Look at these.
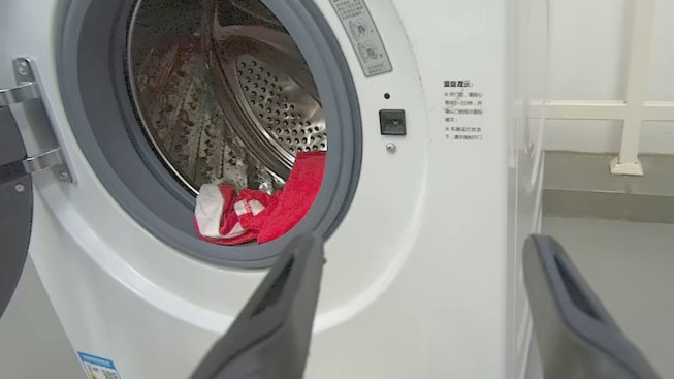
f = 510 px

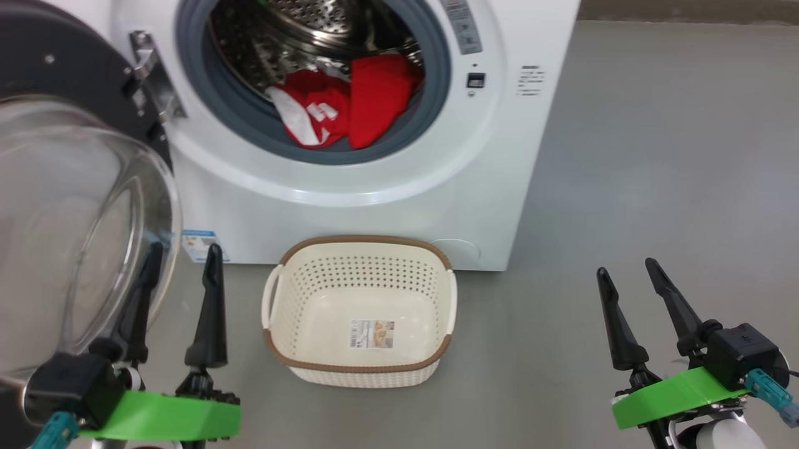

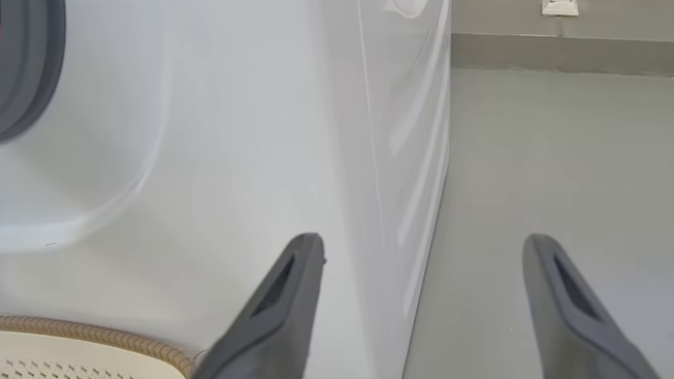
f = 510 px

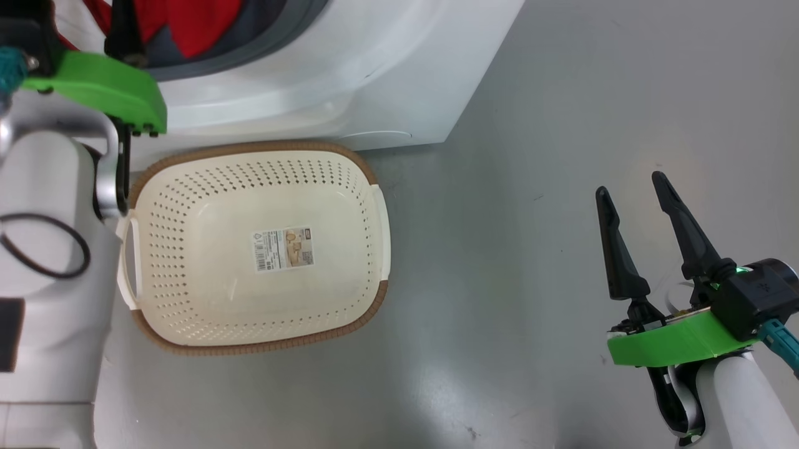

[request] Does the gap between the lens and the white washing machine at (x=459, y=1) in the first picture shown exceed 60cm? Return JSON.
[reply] {"result": false}
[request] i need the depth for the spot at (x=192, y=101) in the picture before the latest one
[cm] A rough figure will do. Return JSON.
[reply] {"result_cm": 26}
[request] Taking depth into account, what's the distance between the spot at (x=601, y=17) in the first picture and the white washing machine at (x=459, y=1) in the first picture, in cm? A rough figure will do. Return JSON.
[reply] {"result_cm": 103}
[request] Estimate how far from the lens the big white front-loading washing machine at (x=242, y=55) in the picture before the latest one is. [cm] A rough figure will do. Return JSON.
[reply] {"result_cm": 24}
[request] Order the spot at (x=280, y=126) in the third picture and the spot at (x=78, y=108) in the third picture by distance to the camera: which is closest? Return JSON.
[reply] {"result": "spot at (x=280, y=126) in the third picture"}
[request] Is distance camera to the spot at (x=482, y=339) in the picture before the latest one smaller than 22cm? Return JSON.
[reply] {"result": false}
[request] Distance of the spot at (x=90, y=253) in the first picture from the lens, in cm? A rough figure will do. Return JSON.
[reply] {"result_cm": 64}
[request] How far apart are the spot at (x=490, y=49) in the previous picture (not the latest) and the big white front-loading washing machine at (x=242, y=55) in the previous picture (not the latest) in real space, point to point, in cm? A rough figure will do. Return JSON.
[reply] {"result_cm": 89}
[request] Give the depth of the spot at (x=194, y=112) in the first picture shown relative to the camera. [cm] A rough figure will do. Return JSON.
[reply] {"result_cm": 86}
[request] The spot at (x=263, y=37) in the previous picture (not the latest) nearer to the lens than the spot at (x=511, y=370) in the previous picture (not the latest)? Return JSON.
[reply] {"result": true}
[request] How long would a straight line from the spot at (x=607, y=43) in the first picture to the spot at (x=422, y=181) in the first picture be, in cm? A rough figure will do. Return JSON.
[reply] {"result_cm": 102}
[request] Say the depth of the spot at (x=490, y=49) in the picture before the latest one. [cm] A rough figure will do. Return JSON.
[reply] {"result_cm": 102}
